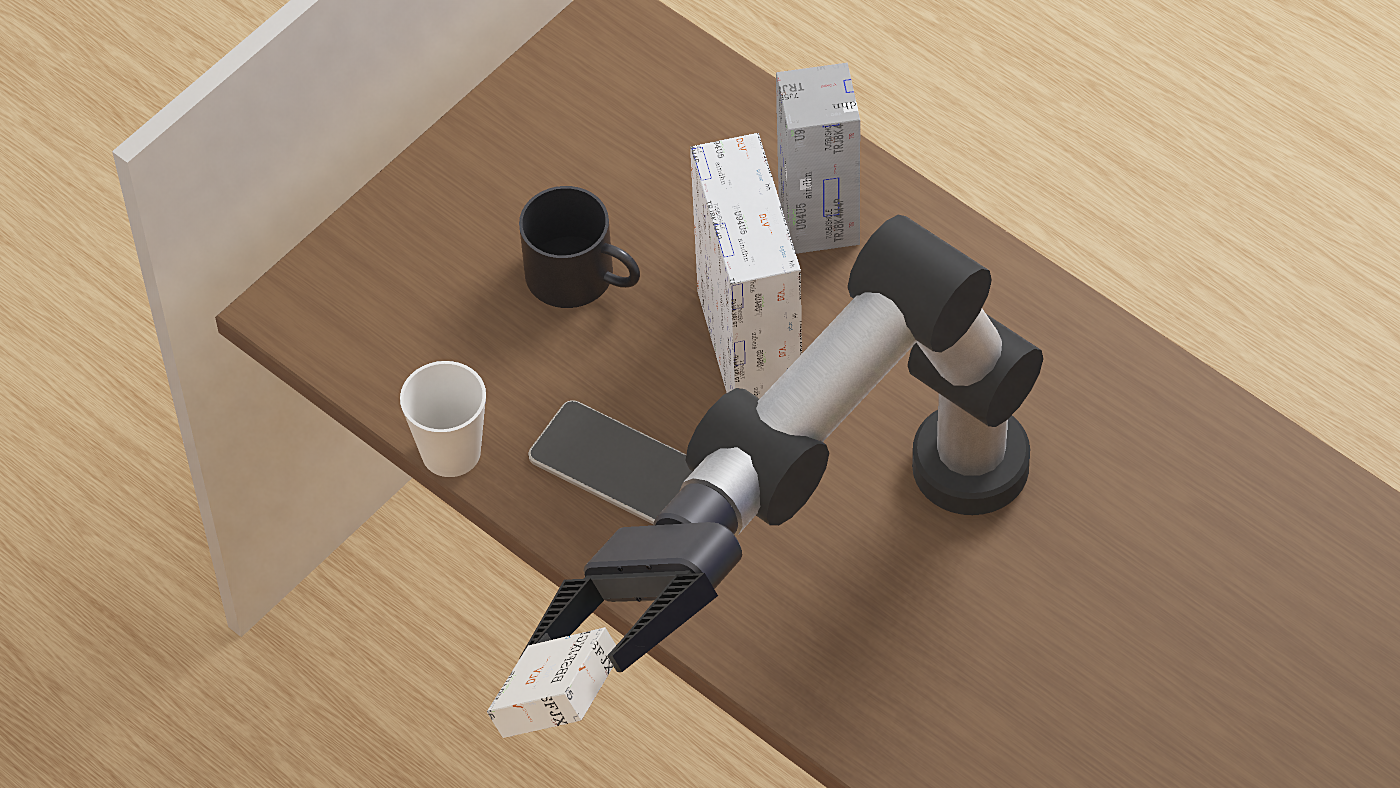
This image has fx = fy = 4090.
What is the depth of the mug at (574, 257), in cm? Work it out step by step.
Actual size ≈ 11.2 cm
Edge pixels: (548, 189), (592, 301)
Apparent size = √((592 − 548)² + (301 − 189)²) = 120 px
Depth = focal length × actual size ÷ apparent size = 4090 × 11.2 ÷ 120 = 381.7 cm
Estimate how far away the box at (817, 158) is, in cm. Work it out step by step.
Actual size ≈ 7.5 cm
Edge pixels: (778, 159), (859, 157)
Apparent size = √((859 − 778)² + (159 − 157)²) = 81 px
Depth = focal length × actual size ÷ apparent size = 4090 × 7.5 ÷ 81 = 378.7 cm
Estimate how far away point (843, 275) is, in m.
3.850
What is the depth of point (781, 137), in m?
3.782
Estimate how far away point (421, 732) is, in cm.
433.5
